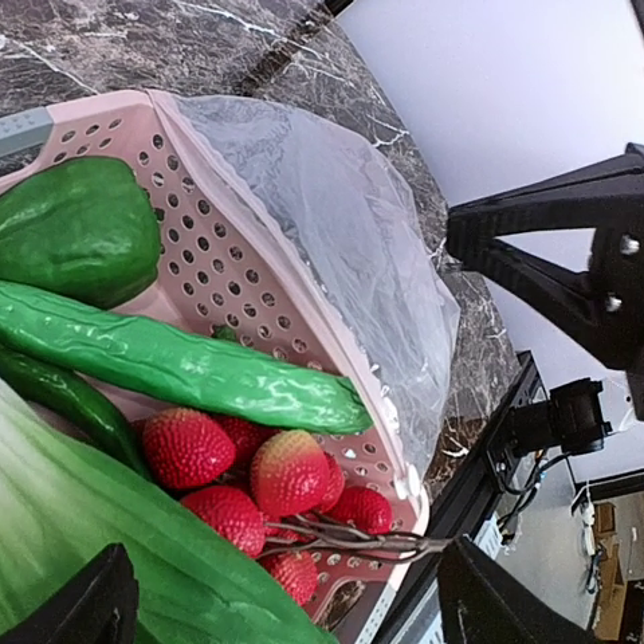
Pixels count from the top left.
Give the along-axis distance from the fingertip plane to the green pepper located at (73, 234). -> 12 cm
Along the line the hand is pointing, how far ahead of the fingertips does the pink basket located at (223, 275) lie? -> 18 cm
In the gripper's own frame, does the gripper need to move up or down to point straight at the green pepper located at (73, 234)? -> up
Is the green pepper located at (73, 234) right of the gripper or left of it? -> left
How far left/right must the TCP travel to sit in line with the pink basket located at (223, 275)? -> left by 3 cm
